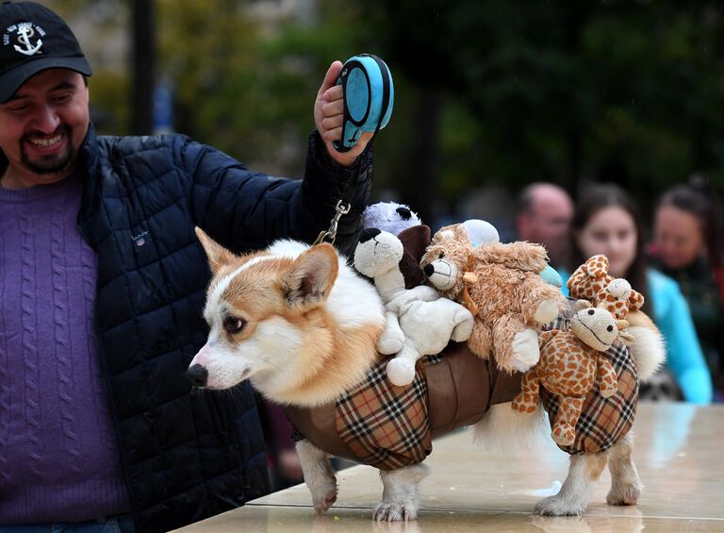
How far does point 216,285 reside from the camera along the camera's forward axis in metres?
6.15

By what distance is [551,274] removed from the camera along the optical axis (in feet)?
20.7

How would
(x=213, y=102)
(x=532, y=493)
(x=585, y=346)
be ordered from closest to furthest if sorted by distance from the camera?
(x=585, y=346) → (x=532, y=493) → (x=213, y=102)

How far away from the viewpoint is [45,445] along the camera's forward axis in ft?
24.9

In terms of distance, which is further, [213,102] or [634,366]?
[213,102]

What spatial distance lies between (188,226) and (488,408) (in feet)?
6.64

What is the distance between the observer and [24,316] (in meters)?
7.67

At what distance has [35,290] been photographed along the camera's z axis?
25.5ft

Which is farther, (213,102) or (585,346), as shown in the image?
(213,102)

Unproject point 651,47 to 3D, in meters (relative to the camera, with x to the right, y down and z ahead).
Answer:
(3.80, -2.87, 30.05)

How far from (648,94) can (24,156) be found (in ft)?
73.5

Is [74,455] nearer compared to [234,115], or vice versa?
[74,455]

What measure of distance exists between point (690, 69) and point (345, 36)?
11285mm

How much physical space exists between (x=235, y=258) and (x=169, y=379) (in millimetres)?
1442

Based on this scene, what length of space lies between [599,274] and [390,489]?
85 centimetres

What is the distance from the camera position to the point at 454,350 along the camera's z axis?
20.6 feet

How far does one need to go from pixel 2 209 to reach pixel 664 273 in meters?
8.68

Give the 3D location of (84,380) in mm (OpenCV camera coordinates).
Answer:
(-927, 381, 7648)

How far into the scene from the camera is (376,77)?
5992 mm

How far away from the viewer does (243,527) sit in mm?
6324

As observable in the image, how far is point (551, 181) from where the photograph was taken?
1821 inches

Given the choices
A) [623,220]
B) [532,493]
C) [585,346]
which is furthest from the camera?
[623,220]

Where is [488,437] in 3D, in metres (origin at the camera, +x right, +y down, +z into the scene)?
(0.36, 0.49, 6.57)
